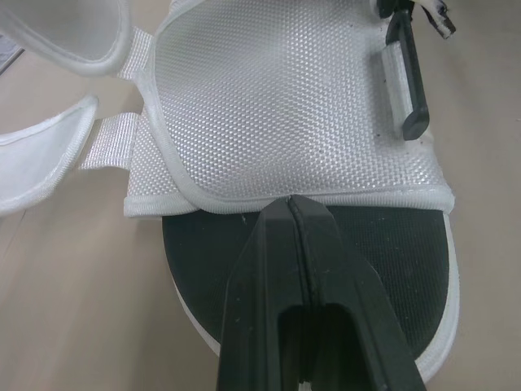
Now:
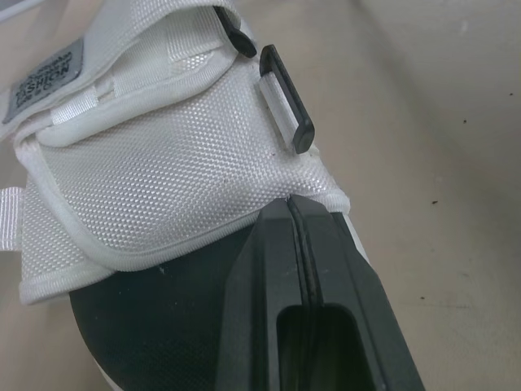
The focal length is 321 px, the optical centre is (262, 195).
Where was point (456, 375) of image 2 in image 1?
out of view
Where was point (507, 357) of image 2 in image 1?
out of view
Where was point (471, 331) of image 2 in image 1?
out of view
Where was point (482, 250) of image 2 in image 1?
out of view
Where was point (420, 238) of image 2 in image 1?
out of view
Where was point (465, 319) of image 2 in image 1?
out of view
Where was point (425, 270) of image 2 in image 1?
out of view
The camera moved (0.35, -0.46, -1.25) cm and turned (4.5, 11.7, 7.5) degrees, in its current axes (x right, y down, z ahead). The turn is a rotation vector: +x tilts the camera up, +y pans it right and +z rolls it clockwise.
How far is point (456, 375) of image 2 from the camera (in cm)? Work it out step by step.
In image 1: out of view, so can't triangulate
Depth ≈ 10.5 cm
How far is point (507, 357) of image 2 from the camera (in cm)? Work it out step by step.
In image 1: out of view, so can't triangulate
Depth ≈ 10.4 cm
